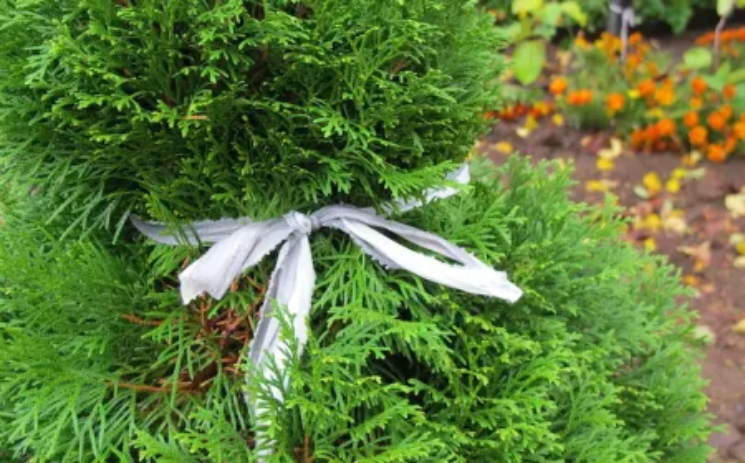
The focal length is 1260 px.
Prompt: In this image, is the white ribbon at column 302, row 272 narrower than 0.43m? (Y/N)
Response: Y

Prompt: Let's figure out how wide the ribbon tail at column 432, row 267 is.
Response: 0.027m

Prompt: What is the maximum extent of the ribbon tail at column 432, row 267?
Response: 0.124m

